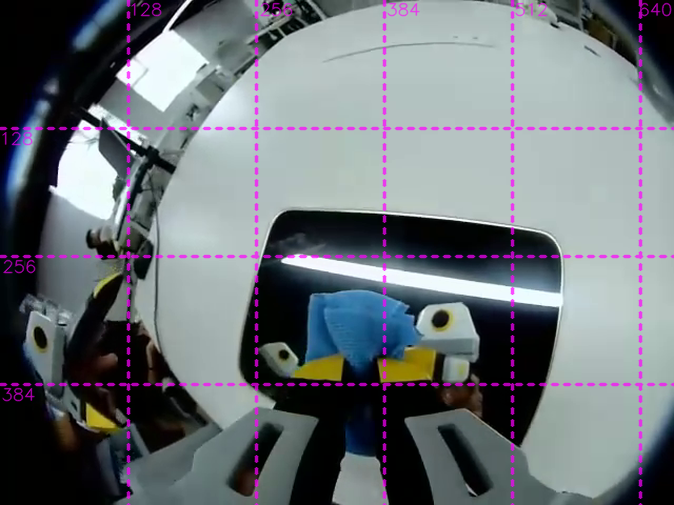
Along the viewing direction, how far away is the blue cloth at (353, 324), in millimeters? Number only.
104

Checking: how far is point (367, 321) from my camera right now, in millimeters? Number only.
104

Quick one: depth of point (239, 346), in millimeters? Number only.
172

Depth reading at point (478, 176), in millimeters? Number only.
136

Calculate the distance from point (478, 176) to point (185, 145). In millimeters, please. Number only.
5287

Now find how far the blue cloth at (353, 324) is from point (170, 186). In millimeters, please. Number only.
623

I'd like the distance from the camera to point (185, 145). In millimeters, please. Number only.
3296

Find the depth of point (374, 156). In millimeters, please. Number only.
177

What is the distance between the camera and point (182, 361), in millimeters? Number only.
215

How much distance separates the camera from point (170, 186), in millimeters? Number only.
428

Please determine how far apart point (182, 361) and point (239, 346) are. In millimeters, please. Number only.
150

